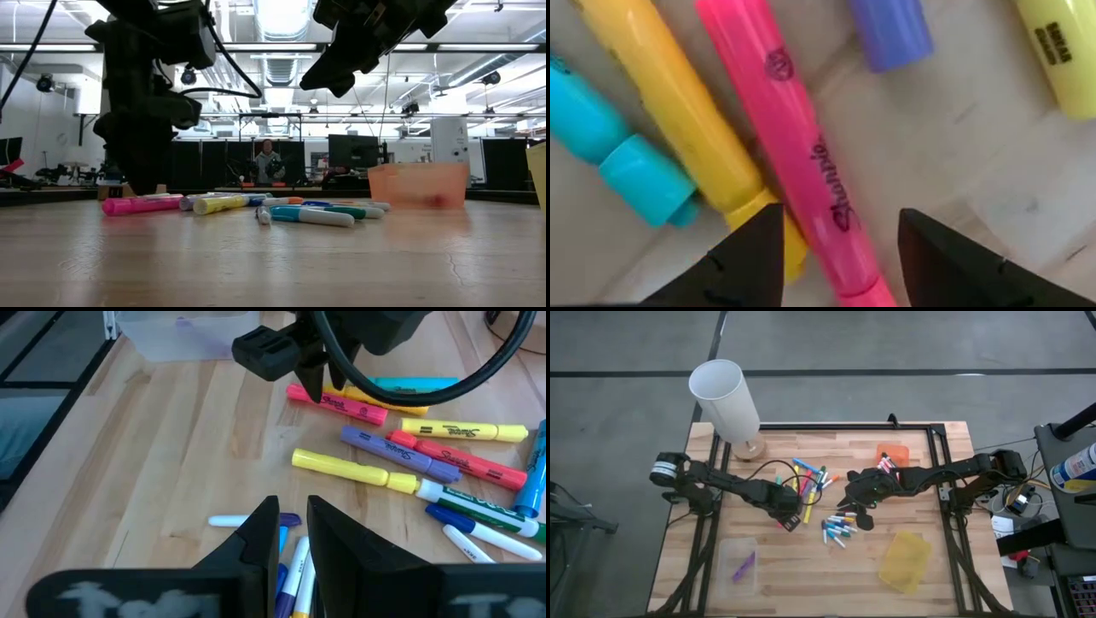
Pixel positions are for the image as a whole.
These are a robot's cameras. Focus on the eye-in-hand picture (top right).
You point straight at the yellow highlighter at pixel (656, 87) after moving 2.0 in to the left and 1.4 in up.
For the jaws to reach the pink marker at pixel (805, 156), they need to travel 0.4 in to the left, 0.7 in up and 0.3 in forward.
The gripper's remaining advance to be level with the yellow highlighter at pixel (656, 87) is 0.3 in.
